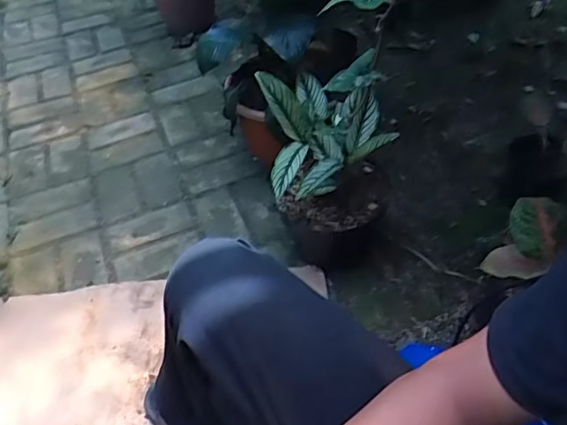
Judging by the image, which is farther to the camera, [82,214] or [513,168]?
[82,214]

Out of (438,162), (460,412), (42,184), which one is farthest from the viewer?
(42,184)

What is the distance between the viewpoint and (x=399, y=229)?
1.13m

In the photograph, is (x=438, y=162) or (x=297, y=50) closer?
(x=297, y=50)

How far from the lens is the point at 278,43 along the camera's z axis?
3.216 feet

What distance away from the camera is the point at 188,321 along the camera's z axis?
0.44m

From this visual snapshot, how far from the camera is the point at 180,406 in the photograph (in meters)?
0.65

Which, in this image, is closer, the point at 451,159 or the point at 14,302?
the point at 14,302

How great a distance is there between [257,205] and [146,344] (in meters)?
0.39

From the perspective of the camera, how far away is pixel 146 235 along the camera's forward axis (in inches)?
48.26

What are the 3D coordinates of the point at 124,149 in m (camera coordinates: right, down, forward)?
(-0.417, -0.165, 1.440)

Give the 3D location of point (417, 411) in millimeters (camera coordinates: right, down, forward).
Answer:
(99, 146, 401)

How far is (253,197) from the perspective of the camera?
4.072 feet

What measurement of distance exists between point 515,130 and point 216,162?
28.57 inches

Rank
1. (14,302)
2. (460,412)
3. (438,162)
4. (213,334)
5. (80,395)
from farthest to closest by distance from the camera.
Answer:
(438,162) > (14,302) > (80,395) > (213,334) > (460,412)

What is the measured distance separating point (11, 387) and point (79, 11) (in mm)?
1552

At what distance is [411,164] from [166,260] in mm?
596

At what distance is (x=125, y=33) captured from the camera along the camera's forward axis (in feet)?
6.27

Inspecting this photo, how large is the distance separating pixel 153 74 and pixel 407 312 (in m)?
1.11

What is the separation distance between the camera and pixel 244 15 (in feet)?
5.77

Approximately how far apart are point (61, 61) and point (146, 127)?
0.52 m

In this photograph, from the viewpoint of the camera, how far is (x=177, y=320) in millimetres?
449

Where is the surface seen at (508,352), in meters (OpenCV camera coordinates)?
(0.155, 0.096, 0.377)
